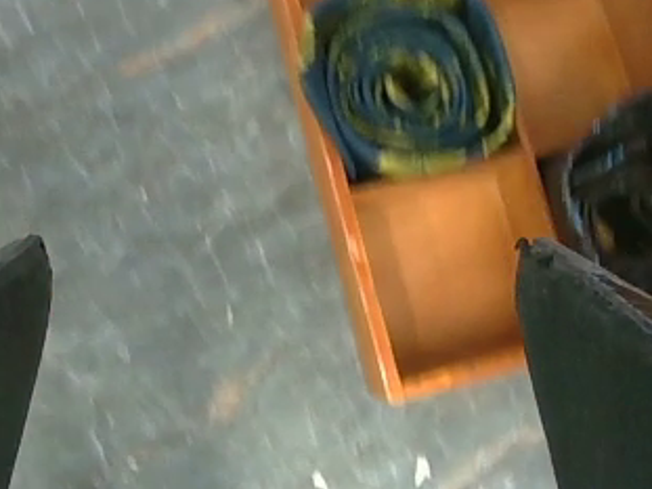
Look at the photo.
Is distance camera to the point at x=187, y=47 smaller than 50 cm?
yes

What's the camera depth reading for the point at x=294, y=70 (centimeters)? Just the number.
38.8

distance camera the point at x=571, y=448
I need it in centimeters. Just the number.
12.6

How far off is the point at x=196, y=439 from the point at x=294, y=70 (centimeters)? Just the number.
17.8

